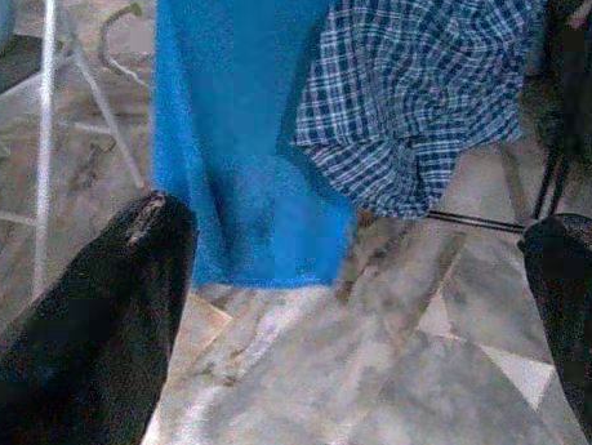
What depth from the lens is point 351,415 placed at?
841mm

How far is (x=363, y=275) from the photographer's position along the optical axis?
1051 mm

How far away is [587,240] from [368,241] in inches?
41.10

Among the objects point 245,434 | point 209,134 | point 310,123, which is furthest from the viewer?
point 245,434

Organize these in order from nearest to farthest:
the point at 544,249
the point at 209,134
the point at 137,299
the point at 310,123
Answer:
the point at 137,299 < the point at 544,249 < the point at 310,123 < the point at 209,134

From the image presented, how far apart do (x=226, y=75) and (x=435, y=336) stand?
24.54 inches

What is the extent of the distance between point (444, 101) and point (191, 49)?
0.903 ft

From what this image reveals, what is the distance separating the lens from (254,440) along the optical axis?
0.809 metres

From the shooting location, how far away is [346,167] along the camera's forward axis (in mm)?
541

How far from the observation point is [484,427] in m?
0.832

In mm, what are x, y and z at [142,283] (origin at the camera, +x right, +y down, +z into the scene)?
(-21, 8, 74)

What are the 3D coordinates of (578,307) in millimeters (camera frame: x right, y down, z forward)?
(46, 14, 83)

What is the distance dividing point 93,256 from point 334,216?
2.320 feet

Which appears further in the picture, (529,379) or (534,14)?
(529,379)

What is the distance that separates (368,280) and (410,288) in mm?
85

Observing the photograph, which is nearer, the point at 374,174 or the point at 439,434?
the point at 374,174

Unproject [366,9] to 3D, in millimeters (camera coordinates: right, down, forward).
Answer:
(64, -191, 464)

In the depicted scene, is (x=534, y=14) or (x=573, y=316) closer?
(x=573, y=316)

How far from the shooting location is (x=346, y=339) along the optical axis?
94.3 centimetres

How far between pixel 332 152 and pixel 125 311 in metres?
0.466

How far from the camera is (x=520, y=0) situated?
0.517m

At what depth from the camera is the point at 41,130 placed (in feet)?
2.923

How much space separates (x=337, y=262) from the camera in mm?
822
